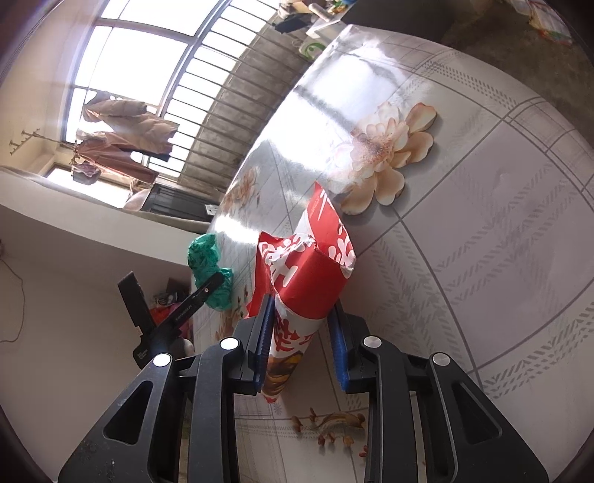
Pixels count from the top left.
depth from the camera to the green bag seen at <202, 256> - 12 inches
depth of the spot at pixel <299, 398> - 7 inches
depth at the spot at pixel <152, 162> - 71 inches
